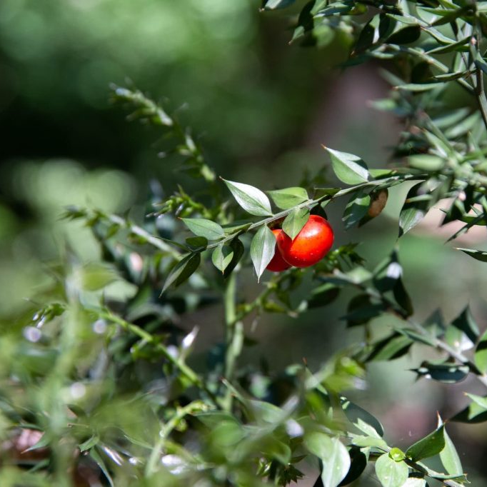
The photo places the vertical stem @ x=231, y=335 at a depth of 0.264 metres.
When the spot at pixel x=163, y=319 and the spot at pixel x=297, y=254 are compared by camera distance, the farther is the spot at pixel x=163, y=319.
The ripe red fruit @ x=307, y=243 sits 0.211 metres from the camera.
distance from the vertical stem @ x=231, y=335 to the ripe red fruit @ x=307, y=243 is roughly 0.062 metres
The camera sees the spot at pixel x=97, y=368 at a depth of 0.259 metres.
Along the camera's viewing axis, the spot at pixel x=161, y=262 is 0.267 metres out.
